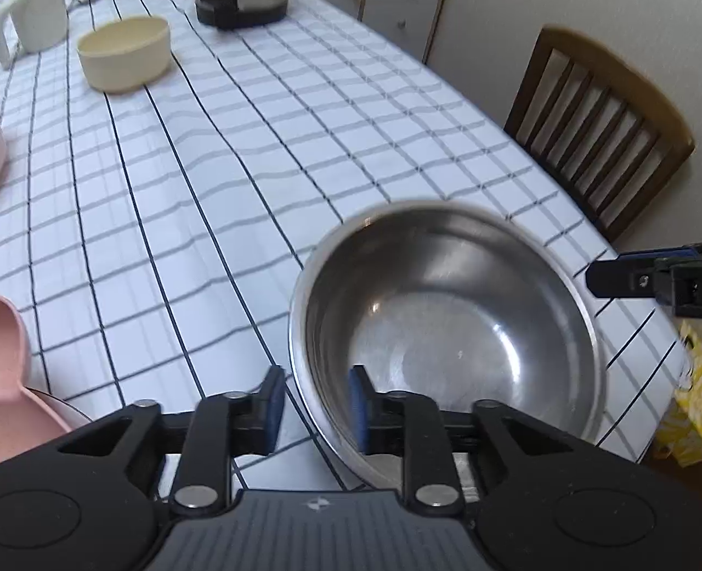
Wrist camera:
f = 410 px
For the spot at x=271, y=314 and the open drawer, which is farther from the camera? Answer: No open drawer in view, so I can't say.
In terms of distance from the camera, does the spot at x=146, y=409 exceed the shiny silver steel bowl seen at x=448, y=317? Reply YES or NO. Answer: NO.
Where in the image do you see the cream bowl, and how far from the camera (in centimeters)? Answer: x=124, y=54, 31.7 cm
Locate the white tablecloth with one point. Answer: x=224, y=174
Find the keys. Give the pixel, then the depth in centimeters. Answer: I can't tell, because I don't see any keys.
